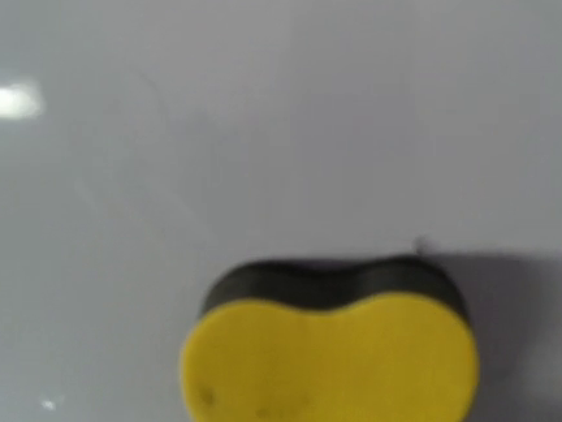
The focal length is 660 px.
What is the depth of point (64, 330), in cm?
10.5
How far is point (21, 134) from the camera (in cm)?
10.2
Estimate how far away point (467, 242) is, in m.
0.10
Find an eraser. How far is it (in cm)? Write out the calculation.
Location: (329, 375)
Opposite edges: (181, 362), (478, 362)
Span in the image = 478 - 181 = 297 px
Real span ≈ 3.7 cm
Depth = focal length × real span / span in the image = 660 × 3.7 / 297 = 8.2 cm
